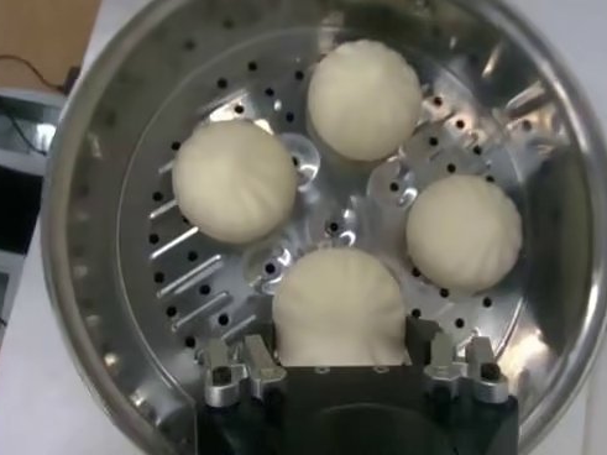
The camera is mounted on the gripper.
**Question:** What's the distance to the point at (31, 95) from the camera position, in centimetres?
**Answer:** Roughly 97.4 cm

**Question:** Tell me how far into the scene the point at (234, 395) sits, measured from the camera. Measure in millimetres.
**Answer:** Roughly 148 mm

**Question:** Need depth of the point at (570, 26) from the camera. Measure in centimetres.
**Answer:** Roughly 46.7 cm

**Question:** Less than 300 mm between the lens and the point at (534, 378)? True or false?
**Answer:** True

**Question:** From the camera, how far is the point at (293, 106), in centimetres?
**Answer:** Roughly 28.8 cm

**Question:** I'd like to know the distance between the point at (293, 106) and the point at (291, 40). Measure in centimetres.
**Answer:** Roughly 4.9 cm

